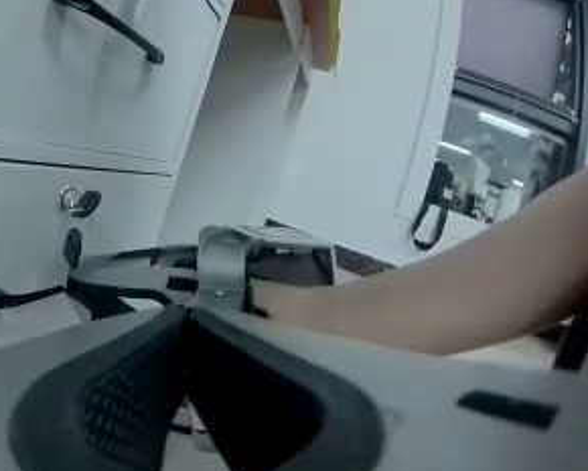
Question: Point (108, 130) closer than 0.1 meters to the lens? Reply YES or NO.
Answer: NO

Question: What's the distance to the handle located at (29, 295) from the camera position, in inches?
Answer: 6

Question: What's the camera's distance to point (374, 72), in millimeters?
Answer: 1325

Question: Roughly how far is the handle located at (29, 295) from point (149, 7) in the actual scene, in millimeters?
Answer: 234

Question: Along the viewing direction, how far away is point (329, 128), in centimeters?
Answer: 137

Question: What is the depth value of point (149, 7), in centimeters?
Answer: 17

